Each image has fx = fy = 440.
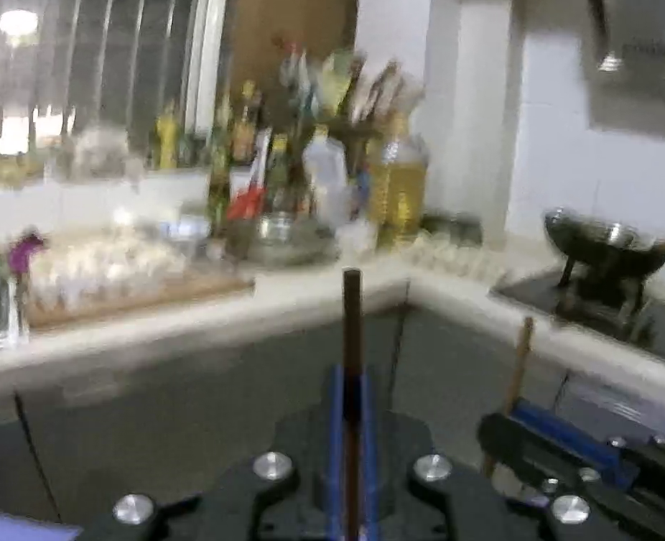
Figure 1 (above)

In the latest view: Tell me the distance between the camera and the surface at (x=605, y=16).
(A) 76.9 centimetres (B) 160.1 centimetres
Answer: (A) 76.9 centimetres
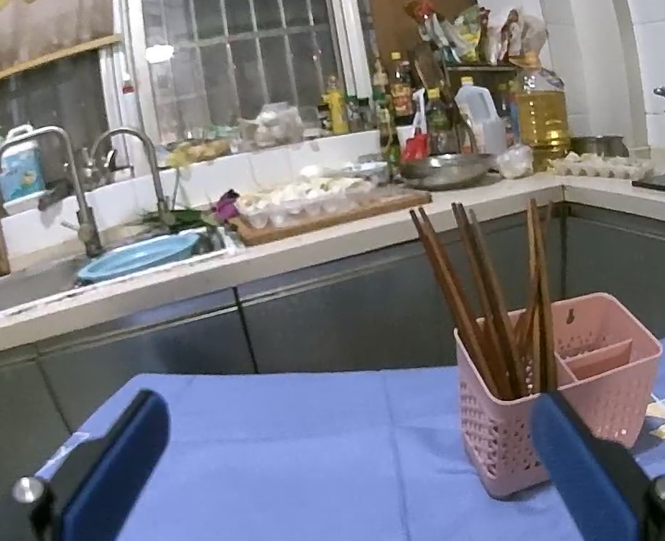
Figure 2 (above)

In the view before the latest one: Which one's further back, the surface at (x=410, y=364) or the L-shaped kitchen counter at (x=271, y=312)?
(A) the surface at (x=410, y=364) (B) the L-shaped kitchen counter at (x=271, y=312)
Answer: (A) the surface at (x=410, y=364)
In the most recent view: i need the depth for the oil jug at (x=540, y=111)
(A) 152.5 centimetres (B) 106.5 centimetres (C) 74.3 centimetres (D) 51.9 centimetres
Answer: (B) 106.5 centimetres
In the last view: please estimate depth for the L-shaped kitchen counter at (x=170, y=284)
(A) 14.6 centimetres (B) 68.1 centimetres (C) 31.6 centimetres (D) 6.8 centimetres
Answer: (B) 68.1 centimetres
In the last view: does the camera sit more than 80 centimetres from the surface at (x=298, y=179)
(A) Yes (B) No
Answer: (A) Yes
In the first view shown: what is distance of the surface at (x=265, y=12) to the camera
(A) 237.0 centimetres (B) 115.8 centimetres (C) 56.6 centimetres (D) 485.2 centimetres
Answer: (B) 115.8 centimetres
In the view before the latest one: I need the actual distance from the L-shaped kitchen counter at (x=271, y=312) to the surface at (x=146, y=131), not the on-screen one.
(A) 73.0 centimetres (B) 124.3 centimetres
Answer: (A) 73.0 centimetres
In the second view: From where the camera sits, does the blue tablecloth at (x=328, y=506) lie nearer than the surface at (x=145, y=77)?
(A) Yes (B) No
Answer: (A) Yes
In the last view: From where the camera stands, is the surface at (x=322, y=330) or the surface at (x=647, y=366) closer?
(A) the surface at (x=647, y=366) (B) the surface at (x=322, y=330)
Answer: (A) the surface at (x=647, y=366)
